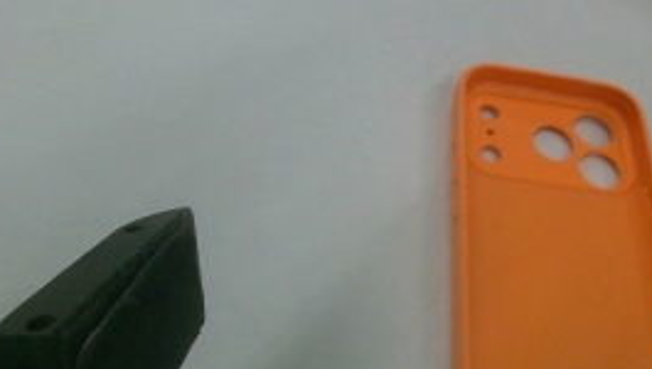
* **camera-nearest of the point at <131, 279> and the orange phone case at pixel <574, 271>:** the point at <131, 279>
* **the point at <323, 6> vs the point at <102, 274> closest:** the point at <102, 274>
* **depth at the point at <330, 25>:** 23.1cm
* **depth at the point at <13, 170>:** 18.0cm
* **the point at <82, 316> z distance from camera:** 6.5cm
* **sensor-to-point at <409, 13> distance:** 24.1cm
